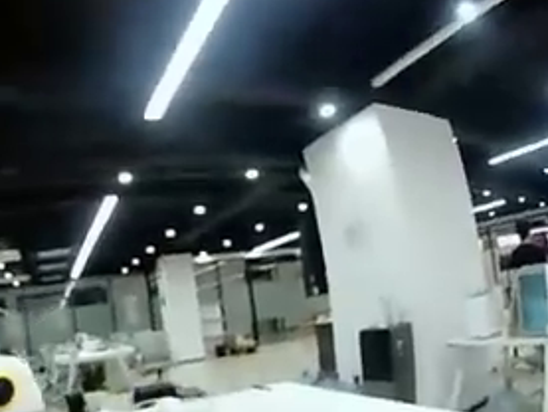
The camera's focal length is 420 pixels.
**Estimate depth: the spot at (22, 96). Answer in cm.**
That's 245.5 centimeters.

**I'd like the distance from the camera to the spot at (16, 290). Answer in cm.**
That's 435.1 centimeters.

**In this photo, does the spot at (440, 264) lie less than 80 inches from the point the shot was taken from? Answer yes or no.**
No.

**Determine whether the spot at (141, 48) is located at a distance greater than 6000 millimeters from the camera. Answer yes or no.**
No.

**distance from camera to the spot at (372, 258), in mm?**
I'd estimate 3253 millimeters.

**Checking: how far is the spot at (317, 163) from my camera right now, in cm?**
Approximately 389.3 centimeters.

